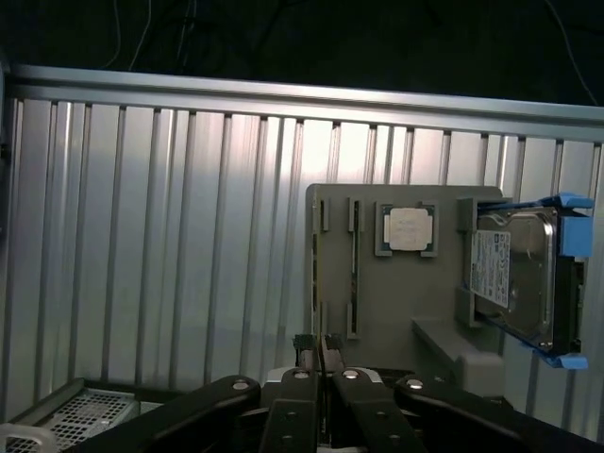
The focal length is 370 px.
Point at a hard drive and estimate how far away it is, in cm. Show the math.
Position in the image: (525, 283)
Endpoints: (524, 340), (529, 207)
Span in the image = sqrt((529 - 524)^2 + (340 - 207)^2) = 133 px
Actual span: about 10.0 cm
Depth = focal length * actual span / span in the image = 370 * 10.0 / 133 = 27.8 cm
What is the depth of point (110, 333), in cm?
41.8
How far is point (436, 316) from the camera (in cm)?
39.3
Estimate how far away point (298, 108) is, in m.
0.405
